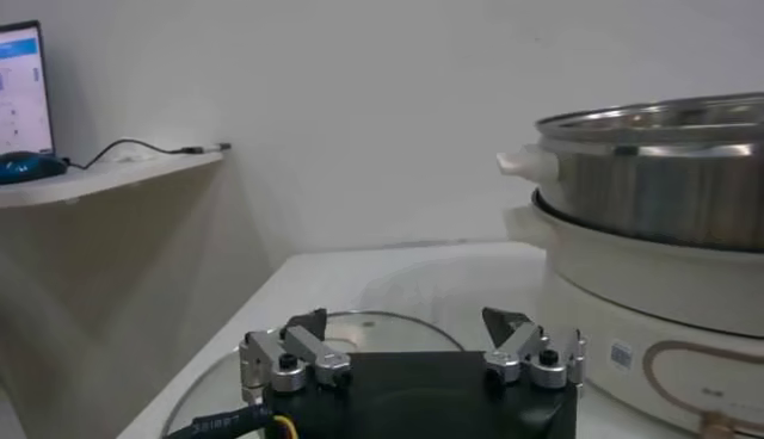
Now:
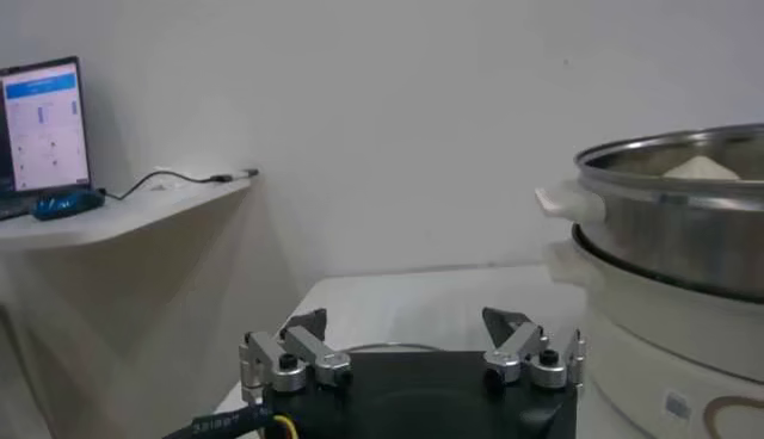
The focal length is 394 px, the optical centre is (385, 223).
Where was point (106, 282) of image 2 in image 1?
[73, 258]
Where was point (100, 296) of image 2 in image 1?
[67, 272]
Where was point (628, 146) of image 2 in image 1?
[587, 117]
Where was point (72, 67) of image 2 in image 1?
[33, 32]
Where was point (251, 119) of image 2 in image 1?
[223, 92]
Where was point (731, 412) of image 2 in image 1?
[666, 356]
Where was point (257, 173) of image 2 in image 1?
[229, 147]
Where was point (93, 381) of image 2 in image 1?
[60, 360]
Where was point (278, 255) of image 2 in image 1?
[251, 231]
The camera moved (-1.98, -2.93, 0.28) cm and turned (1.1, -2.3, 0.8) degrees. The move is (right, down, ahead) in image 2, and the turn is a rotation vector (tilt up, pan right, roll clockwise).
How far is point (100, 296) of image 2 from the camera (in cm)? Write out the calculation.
Same point in image 1: (67, 272)
Lens distortion: small
With the camera's turn undone = (67, 272) rotated by (-1.1, 2.3, -0.8) degrees = (92, 282)
Disparity in y = 282 - 296 = -14 px
Pixels from centre = 282 - 223 = 59 px
Depth = (focal length · move down - pixels from centre · move ahead) / disparity = (394 · (-2.93) - 59 · 0.28) / (-14) = (-1154.42 - 16.52) / (-14) = -1170.94 / (-14) = 83.6 cm
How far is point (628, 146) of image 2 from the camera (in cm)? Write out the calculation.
Same point in image 1: (587, 117)
Lens distortion: small
With the camera's turn undone = (587, 117) rotated by (-1.1, 2.3, -0.8) degrees = (605, 120)
Disparity in y = 120 - 146 = -26 px
Pixels from centre = 120 - 223 = -103 px
Depth = (focal length · move down - pixels from centre · move ahead) / disparity = (394 · (-2.93) - (-103) · 0.28) / (-26) = (-1154.42 - (-28.84)) / (-26) = -1125.58 / (-26) = 43.3 cm
